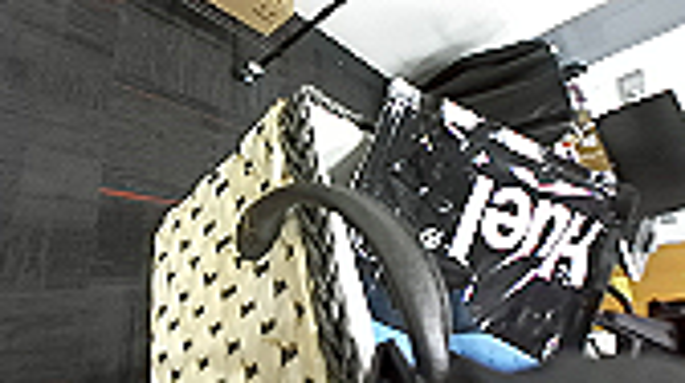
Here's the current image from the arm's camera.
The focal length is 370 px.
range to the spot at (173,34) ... 1.24 metres.
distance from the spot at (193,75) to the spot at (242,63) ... 0.26 metres.
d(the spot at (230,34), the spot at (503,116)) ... 1.19 metres.
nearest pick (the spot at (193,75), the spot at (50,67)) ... The spot at (50,67).
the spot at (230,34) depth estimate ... 1.44 metres.
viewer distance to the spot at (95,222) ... 0.91 metres.
